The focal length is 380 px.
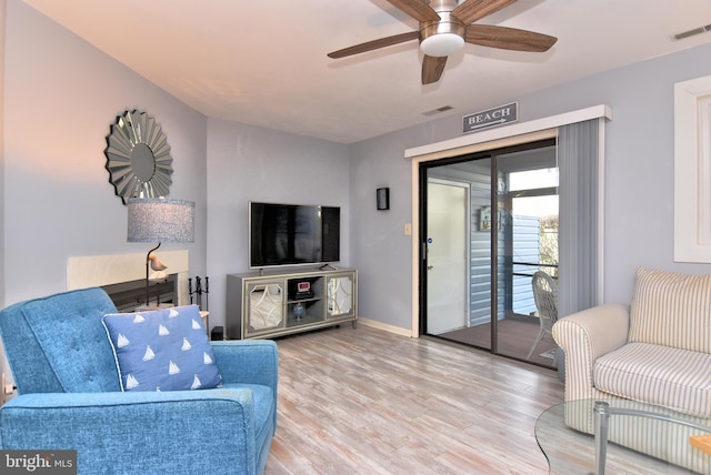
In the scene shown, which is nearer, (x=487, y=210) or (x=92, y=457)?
(x=92, y=457)

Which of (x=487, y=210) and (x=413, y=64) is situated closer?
(x=413, y=64)

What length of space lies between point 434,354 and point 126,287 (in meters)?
2.66

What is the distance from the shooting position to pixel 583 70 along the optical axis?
2795 millimetres

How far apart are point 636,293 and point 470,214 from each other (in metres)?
1.66

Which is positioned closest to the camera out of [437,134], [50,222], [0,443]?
[0,443]

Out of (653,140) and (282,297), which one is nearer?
(653,140)

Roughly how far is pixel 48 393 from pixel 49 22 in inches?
81.8

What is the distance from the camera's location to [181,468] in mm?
1140

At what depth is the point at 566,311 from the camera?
115 inches

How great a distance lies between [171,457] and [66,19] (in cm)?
242

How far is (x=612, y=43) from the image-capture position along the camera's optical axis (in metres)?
2.40

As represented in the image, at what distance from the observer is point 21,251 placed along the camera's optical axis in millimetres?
1984

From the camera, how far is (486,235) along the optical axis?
12.3 feet

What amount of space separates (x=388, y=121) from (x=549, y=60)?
1734 mm

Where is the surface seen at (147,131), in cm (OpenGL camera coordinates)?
(-162, 82, -292)

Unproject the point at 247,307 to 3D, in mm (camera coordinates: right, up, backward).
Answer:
(-1067, -695, -3703)

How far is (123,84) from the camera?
2703 millimetres

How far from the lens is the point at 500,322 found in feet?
11.7

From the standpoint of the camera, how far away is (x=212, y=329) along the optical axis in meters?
3.73

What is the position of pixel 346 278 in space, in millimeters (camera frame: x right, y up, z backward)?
(-113, -484, -4484)

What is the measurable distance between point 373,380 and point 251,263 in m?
1.78

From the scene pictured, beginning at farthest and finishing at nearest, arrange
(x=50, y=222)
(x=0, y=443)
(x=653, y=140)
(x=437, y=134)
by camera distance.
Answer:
(x=437, y=134) > (x=653, y=140) > (x=50, y=222) > (x=0, y=443)
